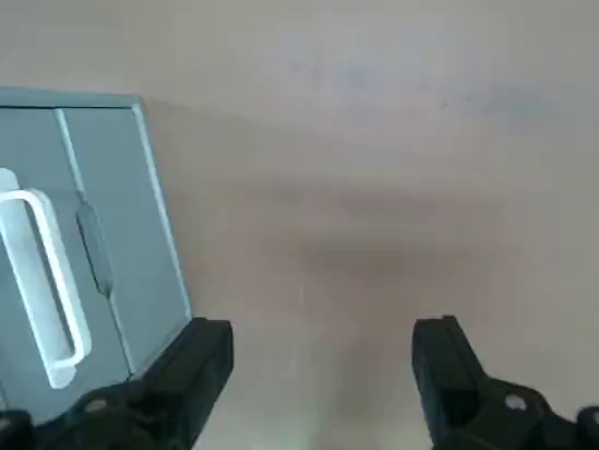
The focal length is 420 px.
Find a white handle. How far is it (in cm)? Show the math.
Position in the image: (15, 226)
Endpoints: (17, 189), (74, 374)
Span in the image = √((74 − 17)² + (374 − 189)²) = 194 px
True span ≈ 18.1 cm
Depth = focal length × true span ÷ span in the image = 420 × 18.1 ÷ 194 = 39.2 cm
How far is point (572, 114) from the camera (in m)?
0.587
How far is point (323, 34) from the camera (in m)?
0.575
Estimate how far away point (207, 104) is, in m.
0.595
